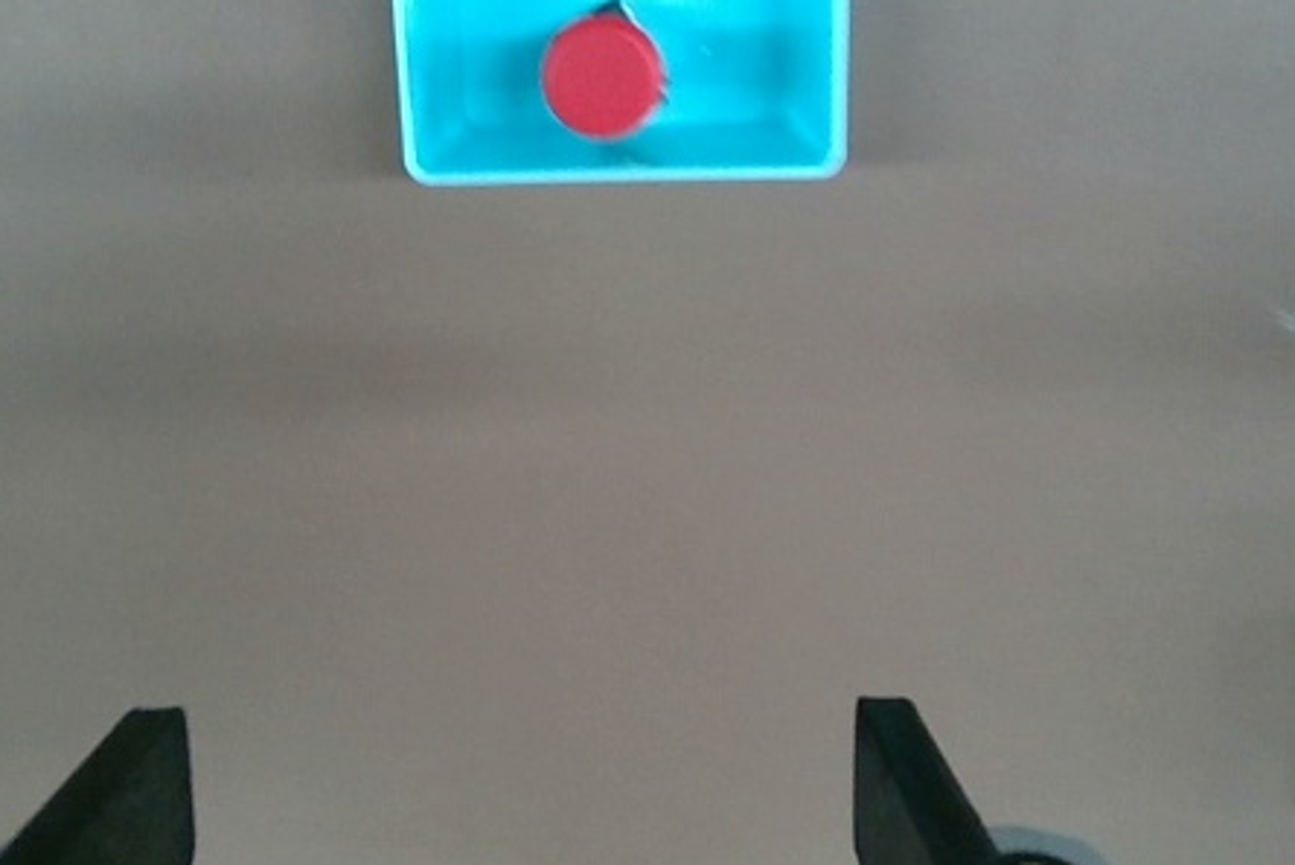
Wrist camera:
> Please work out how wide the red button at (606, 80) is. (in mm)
roughly 38 mm
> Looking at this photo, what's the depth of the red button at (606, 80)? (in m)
Approximately 0.355 m.
